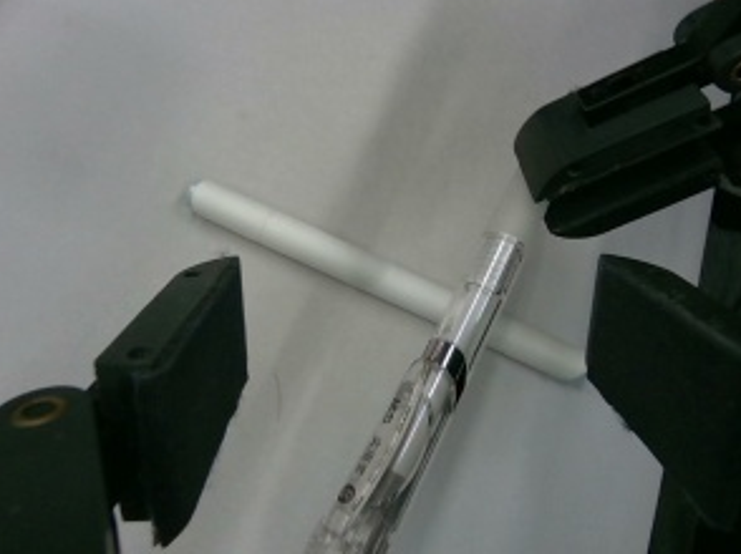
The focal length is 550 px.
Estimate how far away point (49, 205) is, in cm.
18.4
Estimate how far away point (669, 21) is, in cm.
25.8
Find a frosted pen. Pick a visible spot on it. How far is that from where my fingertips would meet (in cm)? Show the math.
Where the fingertips would meet: pixel (419, 288), depth ~ 11.4 cm
Frosted pen: pixel (359, 522), depth ~ 11.1 cm
Ahead = object depth - fingertip depth = 11.1 - 11.4 = -0.3 cm
Right of the fingertips ~ -1.2 cm
Down from the fingertips ~ 4.8 cm
Straight-line distance = sqrt(ahead**2 + right**2 + down**2) = sqrt((-0.3)**2 + (-1.2)**2 + 4.8**2) = 5.0 cm
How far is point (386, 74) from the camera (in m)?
0.223
